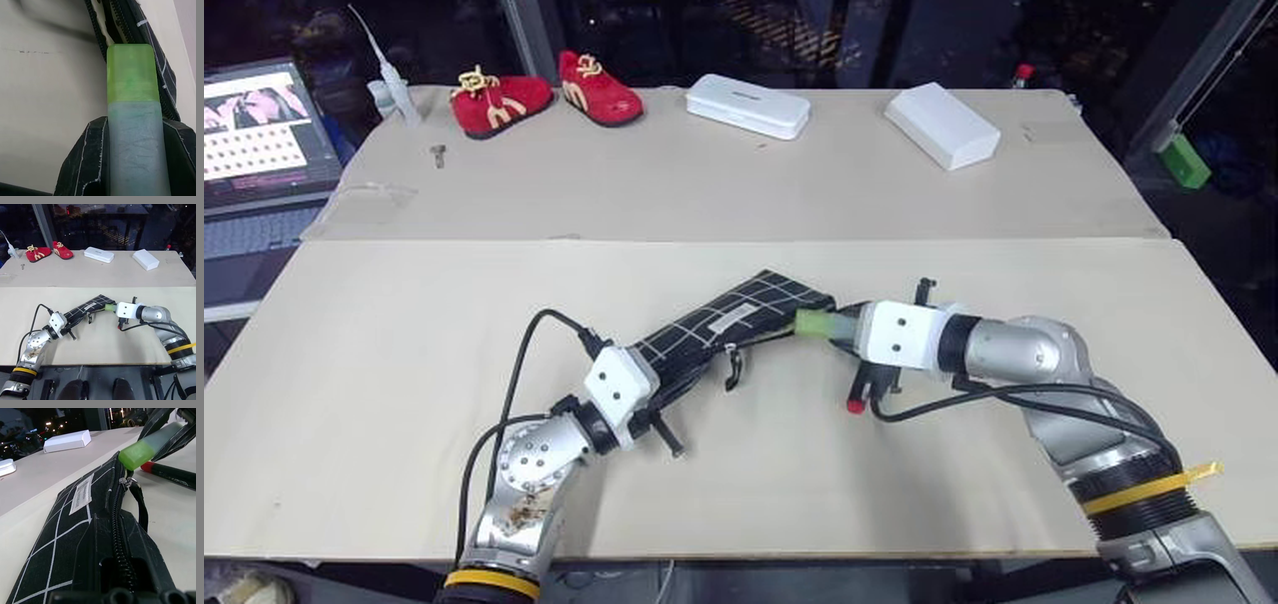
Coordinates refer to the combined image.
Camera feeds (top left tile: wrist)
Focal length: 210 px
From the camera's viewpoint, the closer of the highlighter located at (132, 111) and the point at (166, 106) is the highlighter located at (132, 111).
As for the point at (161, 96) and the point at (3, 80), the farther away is the point at (3, 80).
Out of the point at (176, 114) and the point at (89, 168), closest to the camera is the point at (89, 168).
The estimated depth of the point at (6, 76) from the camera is 133 mm.
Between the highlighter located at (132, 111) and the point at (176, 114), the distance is 37 mm.
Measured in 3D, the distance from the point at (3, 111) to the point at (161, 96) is 91 mm.
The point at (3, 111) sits 125 mm from the camera.
